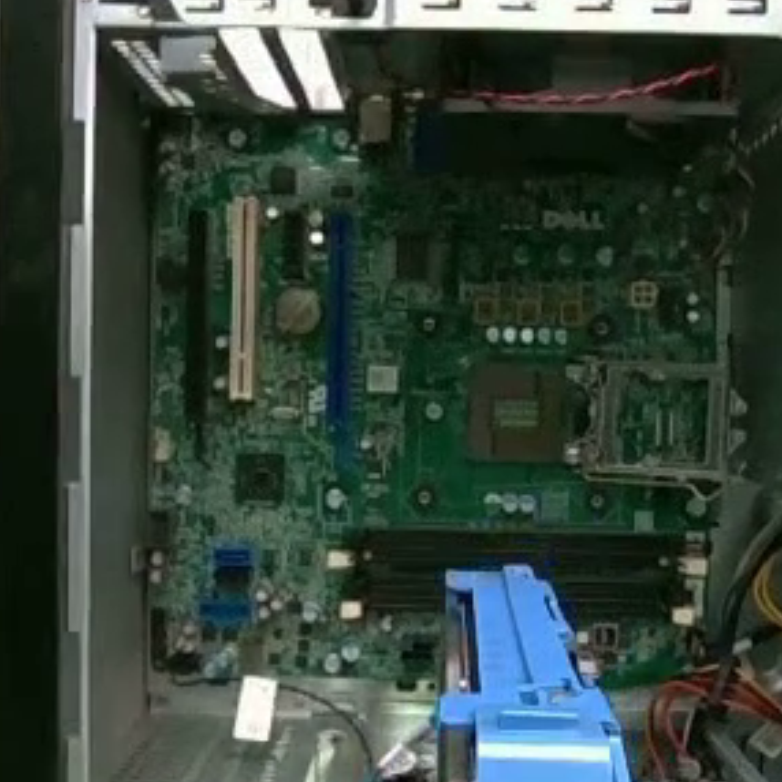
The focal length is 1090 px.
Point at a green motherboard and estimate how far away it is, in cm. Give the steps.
Pixel: (425, 373)
Opposite edges: (153, 400), (730, 411)
Apparent size = √((730 - 153)² + (411 - 400)²) = 577 px
True size ≈ 24.5 cm
Distance = focal length · true size / apparent size = 1090 · 24.5 / 577 = 46.3 cm
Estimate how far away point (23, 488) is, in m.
0.316
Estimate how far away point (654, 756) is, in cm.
46.7
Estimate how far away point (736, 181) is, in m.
0.463
